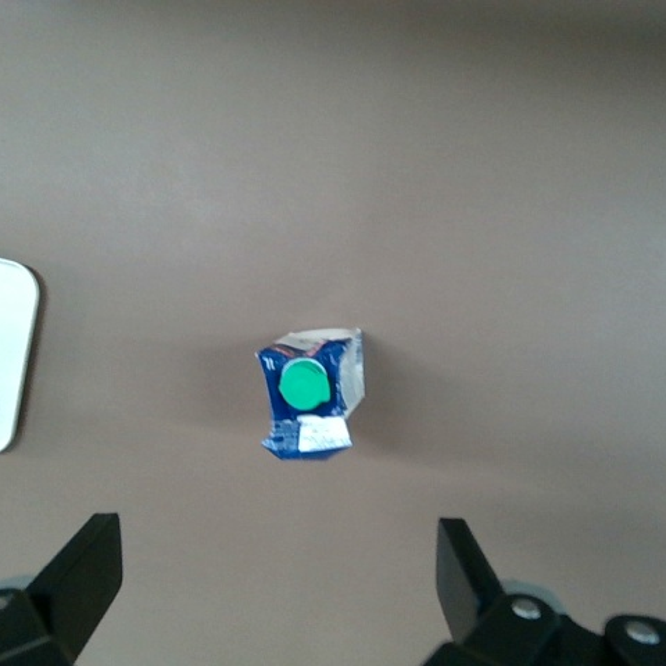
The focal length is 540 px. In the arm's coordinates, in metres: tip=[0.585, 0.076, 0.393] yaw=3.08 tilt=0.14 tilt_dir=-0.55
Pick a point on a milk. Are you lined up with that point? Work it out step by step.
Milk: pixel (308, 393)
Spot straight below the gripper: (336, 408)
Error right in the image ≈ -0.018 m
Error up in the image ≈ 0.011 m
Image right, in the arm's axes = (cos(yaw), sin(yaw)) = (cos(3.08), sin(3.08)) = (-0.998, 0.062)
Image up, in the arm's axes = (-sin(yaw), cos(yaw)) = (-0.062, -0.998)
Move = error right · image right + error up · image up = -0.018 · (-0.998, 0.062) + 0.011 · (-0.062, -0.998) = (0.017, -0.012) m
Target = tip + move = (0.585, 0.076) + (0.017, -0.012) = (0.602, 0.064) m
Length of the move = √(0.017² + (-0.012)²) = 0.021 m
Lined up (within 0.02 m)? 0.021 ≥ 0.02, so no
